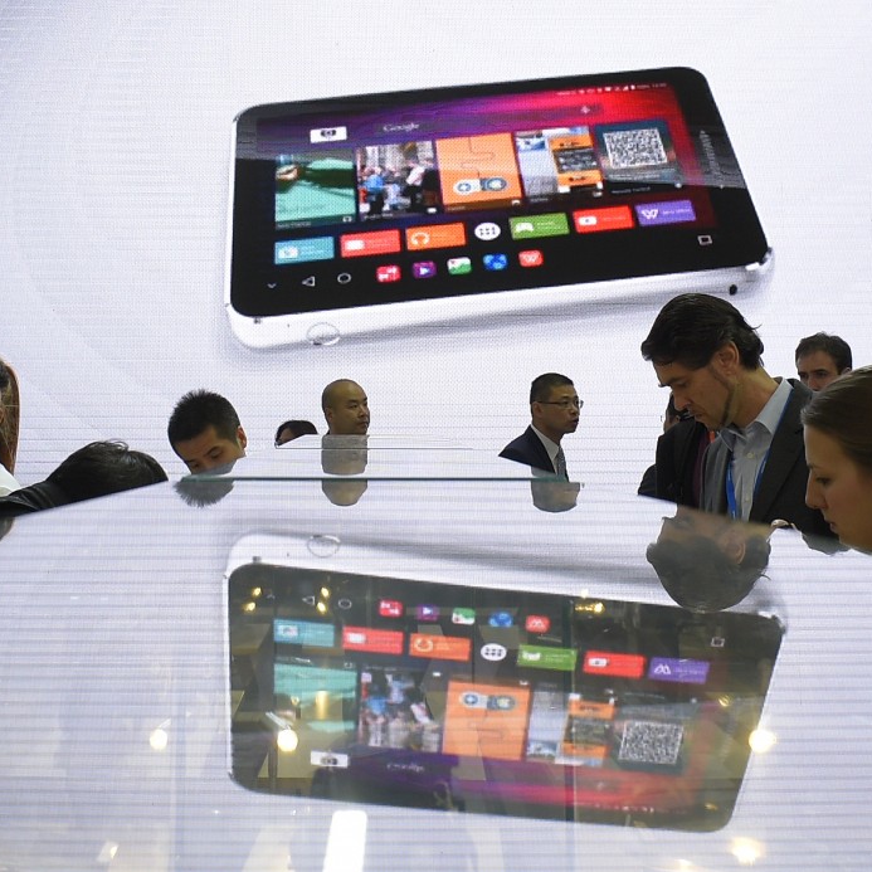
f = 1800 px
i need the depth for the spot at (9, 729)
The distance from the camera to the spot at (9, 729) is 1.97 m.
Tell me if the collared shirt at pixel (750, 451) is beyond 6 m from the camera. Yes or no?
no
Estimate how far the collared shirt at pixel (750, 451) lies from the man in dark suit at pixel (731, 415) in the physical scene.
The distance from the man in dark suit at pixel (731, 415) to the collared shirt at pixel (750, 451) is 0.08 m.
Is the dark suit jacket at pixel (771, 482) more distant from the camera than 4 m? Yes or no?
no
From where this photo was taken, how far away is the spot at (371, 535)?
Seen from the camera, the spot at (371, 535) lies at a depth of 2.11 m.
